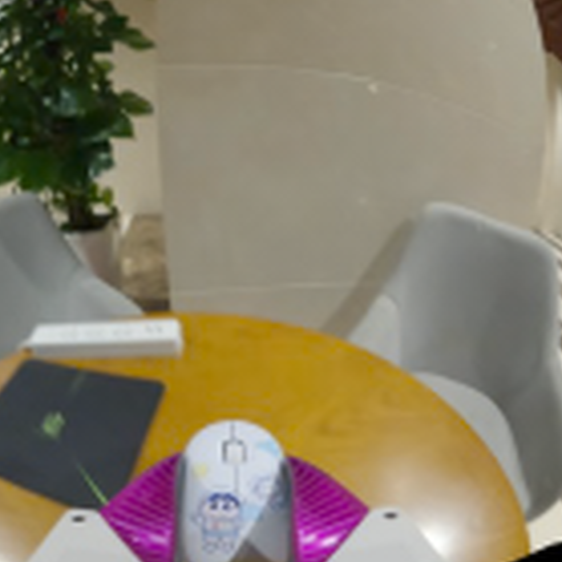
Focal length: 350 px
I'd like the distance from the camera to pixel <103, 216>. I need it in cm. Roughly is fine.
approximately 172 cm
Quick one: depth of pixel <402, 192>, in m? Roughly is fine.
approximately 1.00 m
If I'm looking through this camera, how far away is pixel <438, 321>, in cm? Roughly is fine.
approximately 96 cm
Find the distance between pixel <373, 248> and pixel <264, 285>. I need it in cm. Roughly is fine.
approximately 35 cm
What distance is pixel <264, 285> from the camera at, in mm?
approximately 1033 mm
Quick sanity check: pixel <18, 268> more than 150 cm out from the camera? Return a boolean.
false
